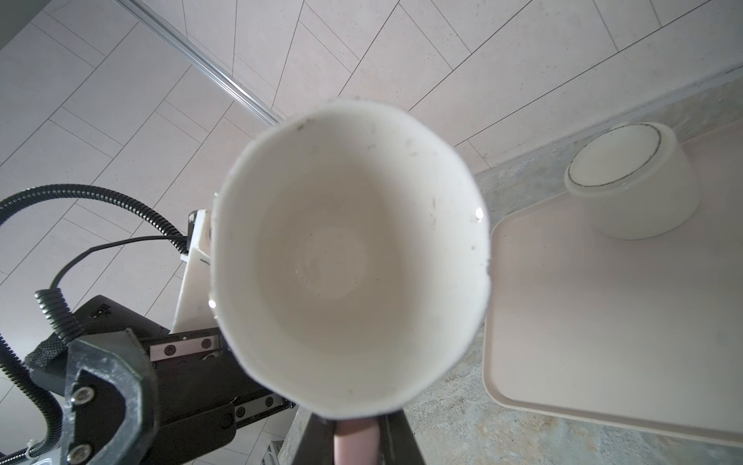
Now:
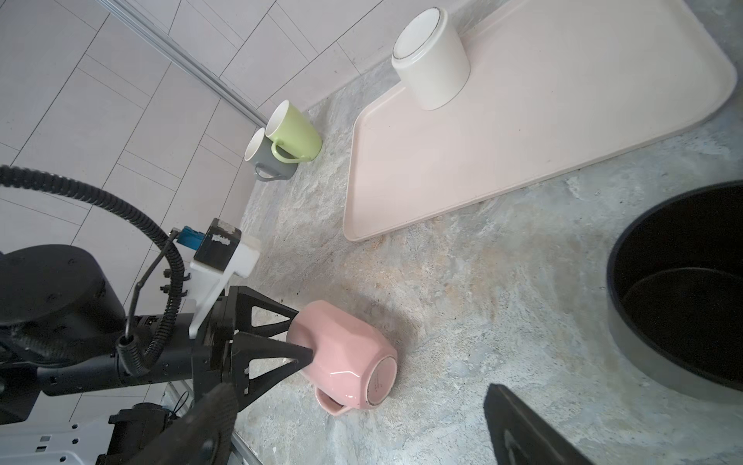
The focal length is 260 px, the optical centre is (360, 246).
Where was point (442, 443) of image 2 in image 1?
out of view
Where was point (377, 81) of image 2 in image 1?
[520, 182]
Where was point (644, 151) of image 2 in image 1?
out of view
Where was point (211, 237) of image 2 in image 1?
moved
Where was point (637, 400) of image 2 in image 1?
out of view
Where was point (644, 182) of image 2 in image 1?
out of view
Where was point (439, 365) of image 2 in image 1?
out of view
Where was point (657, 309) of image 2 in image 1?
out of view
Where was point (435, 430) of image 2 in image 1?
out of view
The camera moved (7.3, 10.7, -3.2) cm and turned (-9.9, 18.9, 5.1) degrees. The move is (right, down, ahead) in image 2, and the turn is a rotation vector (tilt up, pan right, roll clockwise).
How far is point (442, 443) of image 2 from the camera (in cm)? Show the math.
Match in image 1: out of view, so can't triangulate
Depth by eye ≈ 23.6 cm
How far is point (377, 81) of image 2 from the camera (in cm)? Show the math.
Match in image 1: (520, 182)
Lens distortion: small, but non-square pixels can throw off triangulation
Depth by eye ≈ 54.0 cm
